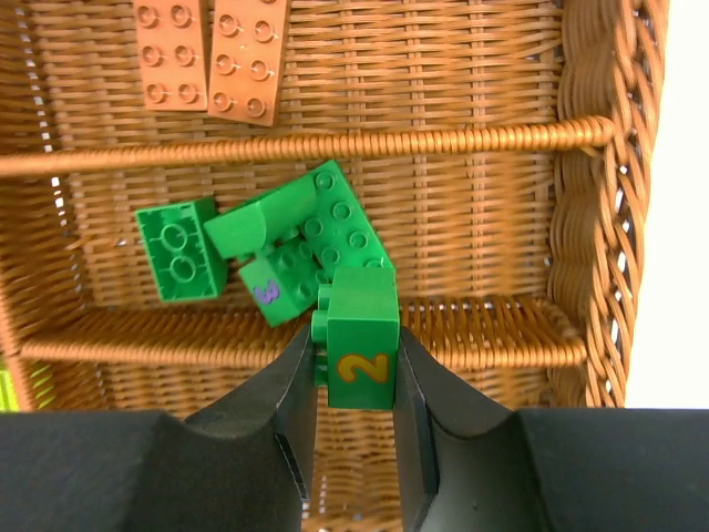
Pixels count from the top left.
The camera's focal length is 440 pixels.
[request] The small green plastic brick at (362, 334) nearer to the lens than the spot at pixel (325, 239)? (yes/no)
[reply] yes
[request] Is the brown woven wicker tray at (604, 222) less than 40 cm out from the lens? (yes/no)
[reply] yes
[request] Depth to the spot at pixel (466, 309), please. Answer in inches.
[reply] ~8.7 in
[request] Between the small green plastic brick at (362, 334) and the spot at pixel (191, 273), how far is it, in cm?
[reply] ~13.2 cm
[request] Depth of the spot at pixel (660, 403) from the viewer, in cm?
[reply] ~24.3 cm
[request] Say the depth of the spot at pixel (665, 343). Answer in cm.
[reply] ~23.3 cm
